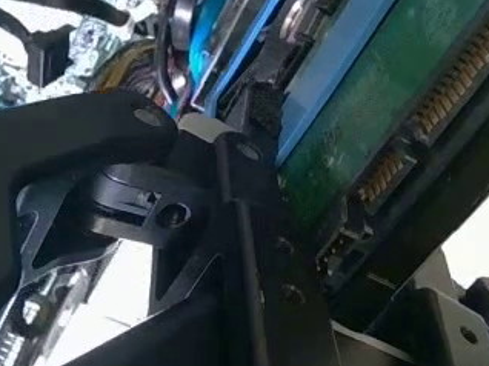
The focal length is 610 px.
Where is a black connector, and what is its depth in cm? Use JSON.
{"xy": [48, 48], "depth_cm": 16.7}
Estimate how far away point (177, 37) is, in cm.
24.8
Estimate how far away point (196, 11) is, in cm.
24.2
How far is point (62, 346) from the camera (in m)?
0.271
